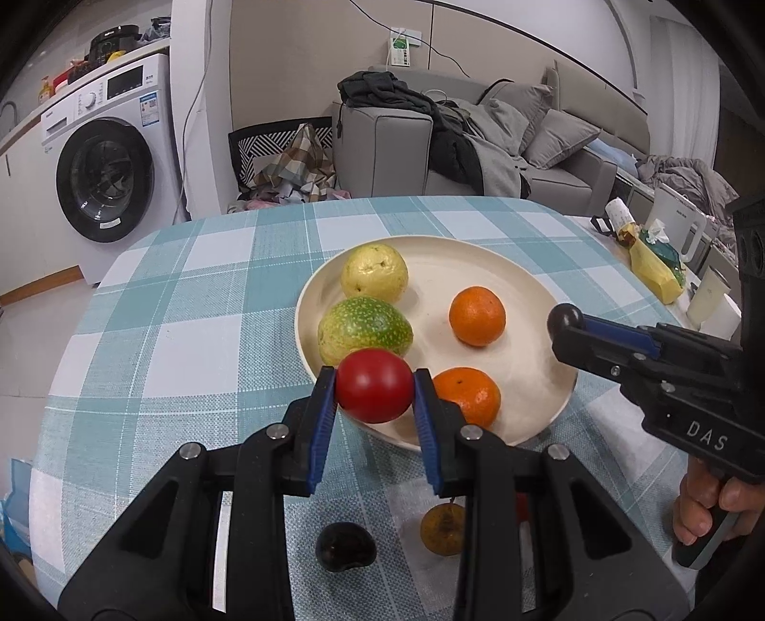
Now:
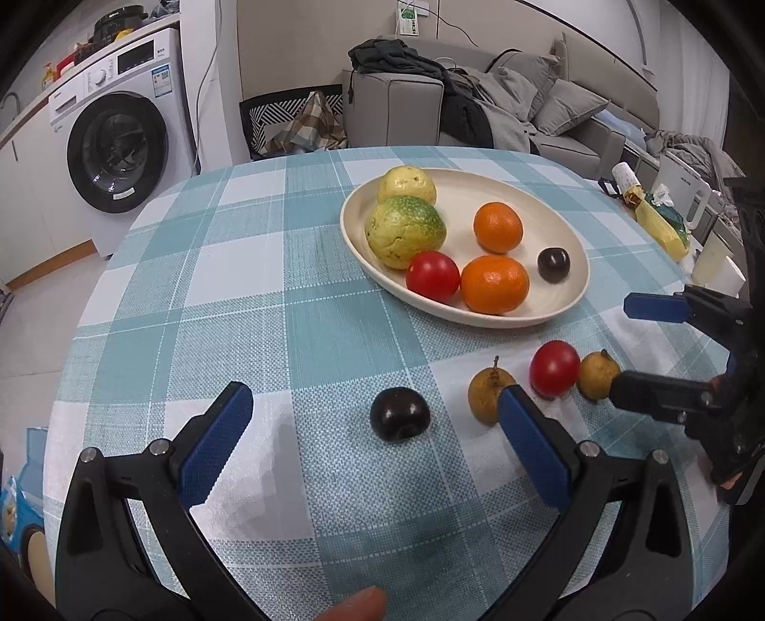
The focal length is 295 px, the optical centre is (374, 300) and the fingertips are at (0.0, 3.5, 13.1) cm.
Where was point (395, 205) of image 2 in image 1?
[348, 314]
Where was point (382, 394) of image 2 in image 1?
[328, 527]
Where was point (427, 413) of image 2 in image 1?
[374, 549]
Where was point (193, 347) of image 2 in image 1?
[151, 446]
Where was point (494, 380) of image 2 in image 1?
[446, 524]
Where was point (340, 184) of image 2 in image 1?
[309, 250]
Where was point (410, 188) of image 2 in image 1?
[375, 276]
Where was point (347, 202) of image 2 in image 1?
[308, 285]
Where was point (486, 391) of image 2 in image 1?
[437, 533]
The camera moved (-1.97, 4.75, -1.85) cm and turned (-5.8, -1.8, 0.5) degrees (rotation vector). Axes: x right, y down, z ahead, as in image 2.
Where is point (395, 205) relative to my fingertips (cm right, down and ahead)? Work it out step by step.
Same point in image 1: (348, 314)
Lens distortion: small
Corrected for the turn = (348, 314) rotated by (5.8, 1.8, -0.5) degrees = (357, 284)
Disparity in y = 284 - 205 = 79 px
Pixels from centre = 284 - 300 = -16 px
Depth = (focal length × move down - pixels from centre × move ahead) / disparity = (295 × 4.75 - (-16) × (-1.85)) / 79 = (1401.25 - 29.6) / 79 = 1371.65 / 79 = 17.4 cm
Right of the camera ≈ 1.3 cm
Down from the camera ≈ -5.8 cm
From the fingertips = (right, down, depth) - fingertips = (1.3, -5.8, 17.4) - (0.0, 3.5, 13.1) = (1.3, -9.3, 4.3) cm
Between the fingers? no
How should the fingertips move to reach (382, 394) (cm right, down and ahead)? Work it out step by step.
Same point in image 1: (328, 527)
Lens distortion: too large to triangulate
Depth ≈ 12.3 cm
Right of the camera = (x - centre x) × depth / focal length = (382 - 374) × 12.3 / 295 = 0.3 cm
Down from the camera = (y - centre y) × depth / focal length = (394 - 300) × 12.3 / 295 = 3.9 cm
From the fingertips = (right, down, depth) - fingertips = (0.3, 3.9, 12.3) - (0.0, 3.5, 13.1) = (0.3, 0.4, -0.8) cm
Between the fingers? yes
